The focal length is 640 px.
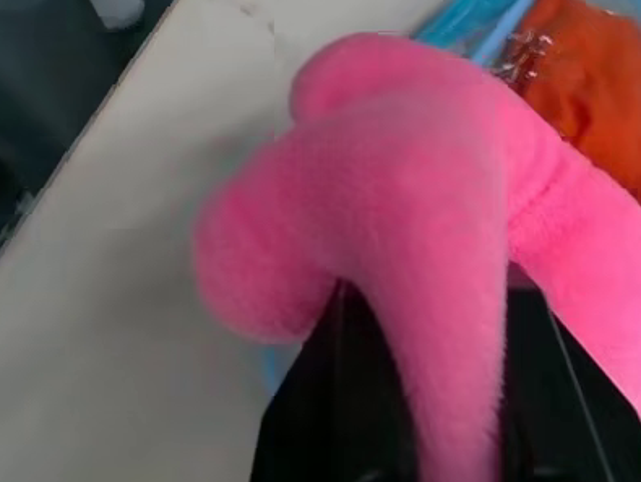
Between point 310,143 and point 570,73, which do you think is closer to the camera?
point 310,143

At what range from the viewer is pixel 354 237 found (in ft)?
0.234

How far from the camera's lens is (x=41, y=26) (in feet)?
1.177

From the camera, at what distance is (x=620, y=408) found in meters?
0.060

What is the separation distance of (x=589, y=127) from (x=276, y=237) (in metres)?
0.146

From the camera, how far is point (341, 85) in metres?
0.102

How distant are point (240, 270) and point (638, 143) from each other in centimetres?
15.9

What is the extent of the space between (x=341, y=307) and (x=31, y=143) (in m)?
0.390

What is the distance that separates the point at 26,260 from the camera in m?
0.179

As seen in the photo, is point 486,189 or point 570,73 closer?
point 486,189

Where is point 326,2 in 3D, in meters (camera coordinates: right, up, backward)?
(0.003, 0.091, -0.242)

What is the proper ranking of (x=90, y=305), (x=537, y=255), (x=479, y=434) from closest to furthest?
(x=479, y=434) → (x=537, y=255) → (x=90, y=305)

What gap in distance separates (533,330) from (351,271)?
2.1cm

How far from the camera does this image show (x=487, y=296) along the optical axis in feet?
0.207

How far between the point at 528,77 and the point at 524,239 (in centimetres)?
12.5

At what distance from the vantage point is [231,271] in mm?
91

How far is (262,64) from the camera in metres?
0.226

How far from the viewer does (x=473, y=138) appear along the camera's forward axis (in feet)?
0.249

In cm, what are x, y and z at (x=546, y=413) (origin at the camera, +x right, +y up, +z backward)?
(2.1, -1.6, -5.8)

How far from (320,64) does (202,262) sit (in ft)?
0.130

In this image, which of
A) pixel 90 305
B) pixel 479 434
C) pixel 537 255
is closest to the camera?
pixel 479 434

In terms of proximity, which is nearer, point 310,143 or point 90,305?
point 310,143

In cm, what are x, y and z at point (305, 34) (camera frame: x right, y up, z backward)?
(-0.5, 7.6, -23.3)
